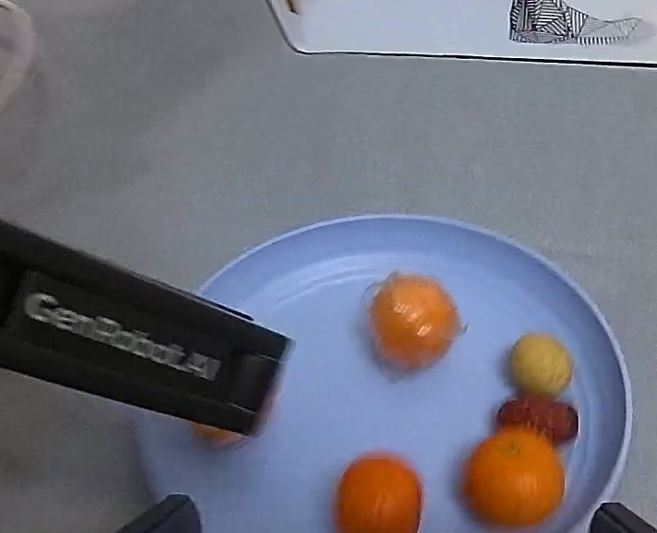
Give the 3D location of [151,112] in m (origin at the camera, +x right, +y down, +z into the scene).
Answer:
(-0.105, -0.092, 0.394)

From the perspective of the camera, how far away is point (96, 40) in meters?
0.354

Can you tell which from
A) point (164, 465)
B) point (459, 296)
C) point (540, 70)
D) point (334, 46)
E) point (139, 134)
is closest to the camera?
point (164, 465)

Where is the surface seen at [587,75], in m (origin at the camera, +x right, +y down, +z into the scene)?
(0.182, -0.142, 0.461)

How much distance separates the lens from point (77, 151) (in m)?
0.338

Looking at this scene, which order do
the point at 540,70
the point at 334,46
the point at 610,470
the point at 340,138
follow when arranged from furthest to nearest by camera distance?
1. the point at 334,46
2. the point at 540,70
3. the point at 340,138
4. the point at 610,470

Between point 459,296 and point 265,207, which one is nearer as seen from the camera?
point 459,296

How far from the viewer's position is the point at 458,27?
21.00 inches

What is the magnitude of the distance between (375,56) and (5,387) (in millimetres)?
365

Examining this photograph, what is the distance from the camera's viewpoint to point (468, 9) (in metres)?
0.544

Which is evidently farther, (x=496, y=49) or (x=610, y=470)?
(x=496, y=49)

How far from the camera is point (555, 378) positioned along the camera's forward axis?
264mm

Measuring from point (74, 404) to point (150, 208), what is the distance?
12.4 cm

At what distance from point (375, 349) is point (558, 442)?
3.57 inches

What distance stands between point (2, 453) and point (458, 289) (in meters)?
0.213

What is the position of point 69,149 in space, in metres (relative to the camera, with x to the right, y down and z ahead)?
(-0.132, -0.061, 0.333)

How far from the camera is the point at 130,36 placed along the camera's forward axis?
1.238 feet

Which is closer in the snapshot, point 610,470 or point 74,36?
point 610,470

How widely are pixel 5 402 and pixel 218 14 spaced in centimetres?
30.2

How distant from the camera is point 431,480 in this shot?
0.827ft

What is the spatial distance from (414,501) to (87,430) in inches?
5.46

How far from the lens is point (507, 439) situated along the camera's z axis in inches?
9.29

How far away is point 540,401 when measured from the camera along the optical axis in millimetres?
256
